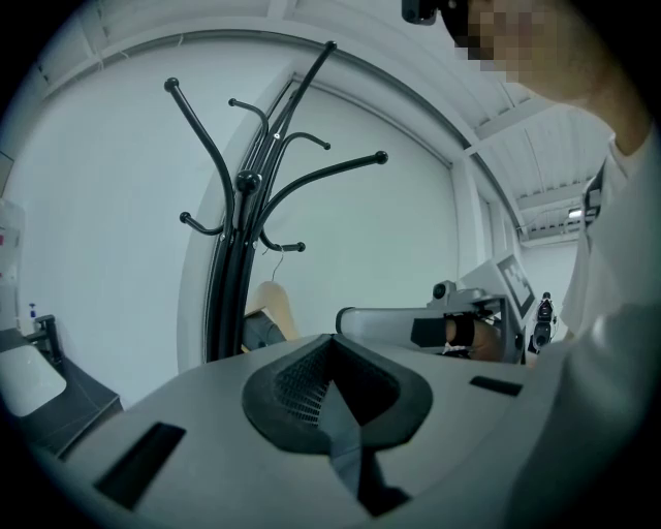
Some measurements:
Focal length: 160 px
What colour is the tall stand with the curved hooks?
The stand with the curved hooks is black.

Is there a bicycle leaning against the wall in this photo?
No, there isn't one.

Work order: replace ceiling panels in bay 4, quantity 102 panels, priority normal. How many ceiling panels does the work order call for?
The work order calls for 102 panels.

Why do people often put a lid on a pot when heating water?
A lid keeps the heat in so the water boils sooner.

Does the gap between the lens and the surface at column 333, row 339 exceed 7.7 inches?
Nope

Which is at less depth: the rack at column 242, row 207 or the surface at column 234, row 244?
rack at column 242, row 207

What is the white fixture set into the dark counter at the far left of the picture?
A sink basin

